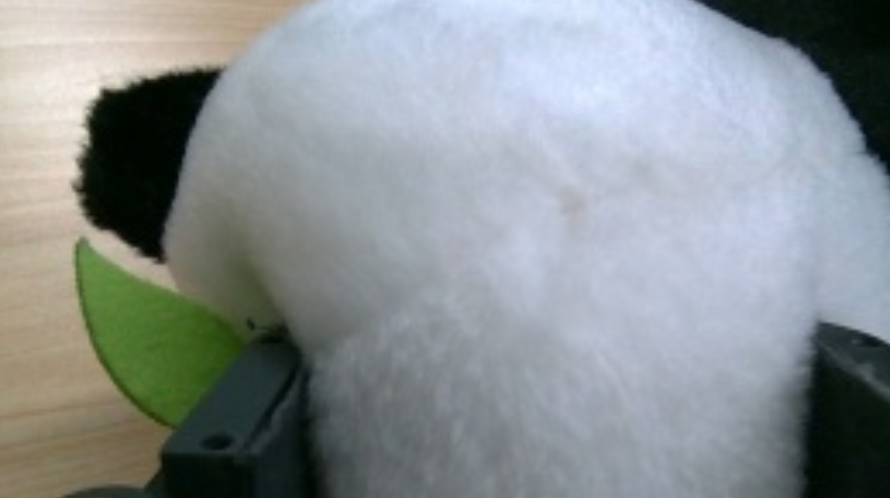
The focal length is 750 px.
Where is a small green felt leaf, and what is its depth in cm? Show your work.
Position in the image: (149, 338)
Opposite edges: (110, 378), (163, 289)
Apparent size = √((163 − 110)² + (378 − 289)²) = 104 px
Physical size ≈ 1.5 cm
Distance = focal length × physical size ÷ apparent size = 750 × 1.5 ÷ 104 = 10.8 cm
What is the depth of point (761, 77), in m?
0.104
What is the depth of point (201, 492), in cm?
6.9
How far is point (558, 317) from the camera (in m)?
0.078
